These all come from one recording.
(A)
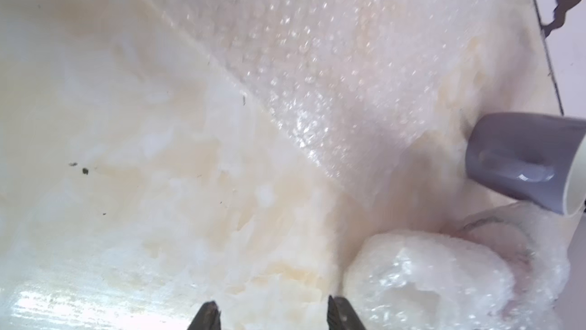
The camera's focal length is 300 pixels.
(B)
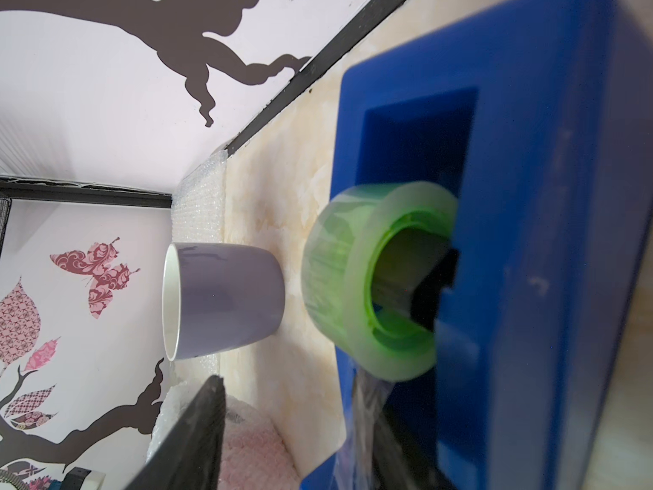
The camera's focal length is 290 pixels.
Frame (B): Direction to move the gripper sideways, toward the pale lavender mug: left.
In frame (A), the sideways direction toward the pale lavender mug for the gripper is right.
